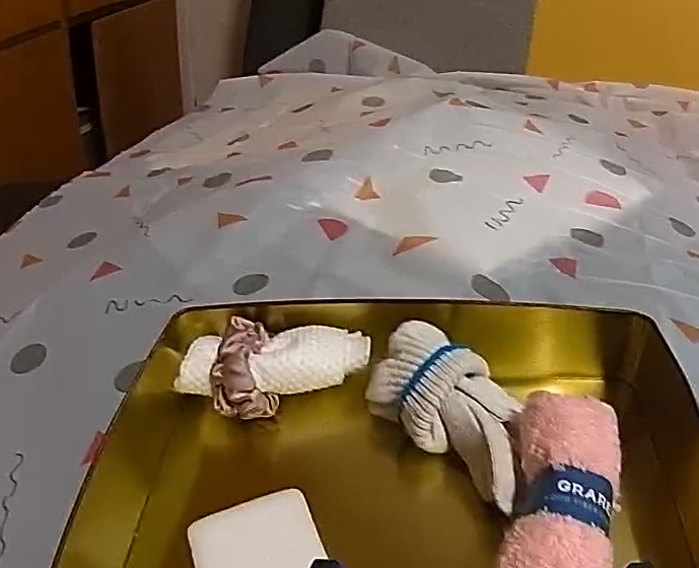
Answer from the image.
If you measured straight from the surface at (641, 405) to the gold tray at (122, 511) with a ruler, what would you get? I need it in cm. A rough figure will do.
Answer:
~29 centimetres
I want the one farther from the camera, the surface at (35, 219) or the surface at (369, 51).
Answer:
Farther: the surface at (369, 51)
Checking: how far is the surface at (508, 147) from the patterned white cloth at (485, 189)? I need it in cm. A rough figure will do.
Answer:
Best guess: 9 centimetres.
Give the pixel coordinates of the rolled pink fluffy towel.
Answer:
(558, 544)
At which pixel can you see the pink scrunchie, and how far away, in cm?
Answer:
(243, 370), 32 centimetres
The surface at (303, 75) to the surface at (527, 332), how far? I need it in cm. A rough figure will do.
Answer:
Close to 76 centimetres.
